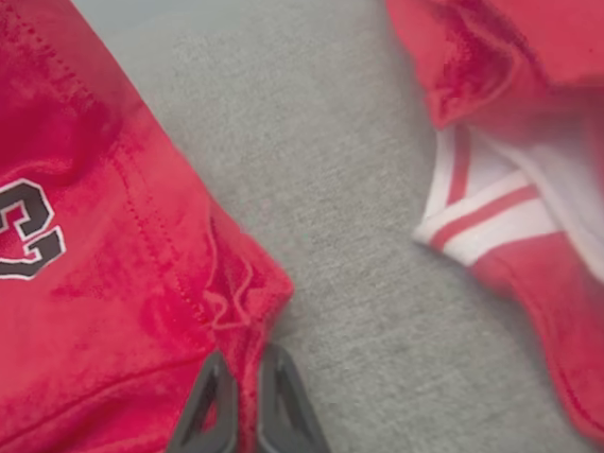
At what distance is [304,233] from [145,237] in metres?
0.04

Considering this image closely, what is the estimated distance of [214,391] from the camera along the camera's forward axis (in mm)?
87

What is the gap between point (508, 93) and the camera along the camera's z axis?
11.3 cm

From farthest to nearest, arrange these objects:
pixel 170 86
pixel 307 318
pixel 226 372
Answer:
pixel 170 86, pixel 307 318, pixel 226 372

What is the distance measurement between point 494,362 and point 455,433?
16mm

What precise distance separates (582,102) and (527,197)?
19 mm

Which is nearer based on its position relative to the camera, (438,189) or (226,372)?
(226,372)

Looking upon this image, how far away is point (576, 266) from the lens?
9.8 cm

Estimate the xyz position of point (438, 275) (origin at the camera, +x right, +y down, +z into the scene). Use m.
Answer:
(0.028, 0.010, 0.113)

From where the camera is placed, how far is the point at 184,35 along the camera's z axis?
237 millimetres

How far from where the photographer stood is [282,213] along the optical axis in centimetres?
13.7

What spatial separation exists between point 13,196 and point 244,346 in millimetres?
79

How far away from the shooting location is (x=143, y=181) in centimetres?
13.2

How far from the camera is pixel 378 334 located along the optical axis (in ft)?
0.35

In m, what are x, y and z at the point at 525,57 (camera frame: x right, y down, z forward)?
(0.043, -0.032, 0.112)

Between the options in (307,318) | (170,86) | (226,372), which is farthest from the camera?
(170,86)

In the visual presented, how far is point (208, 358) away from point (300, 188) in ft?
0.20

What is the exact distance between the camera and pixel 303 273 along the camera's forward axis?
0.12m

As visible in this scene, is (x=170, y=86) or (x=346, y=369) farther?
(x=170, y=86)

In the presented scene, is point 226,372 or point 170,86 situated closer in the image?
point 226,372

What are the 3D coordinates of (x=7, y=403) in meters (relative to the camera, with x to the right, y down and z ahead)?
(-0.057, 0.034, 0.092)

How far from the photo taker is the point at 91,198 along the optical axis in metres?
0.14

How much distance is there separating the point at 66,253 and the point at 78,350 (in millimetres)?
32
